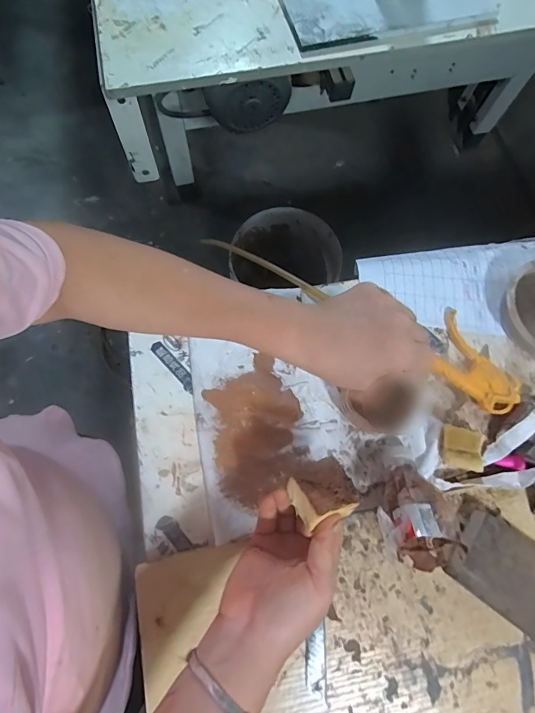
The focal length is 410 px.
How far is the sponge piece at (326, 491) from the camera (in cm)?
35.6
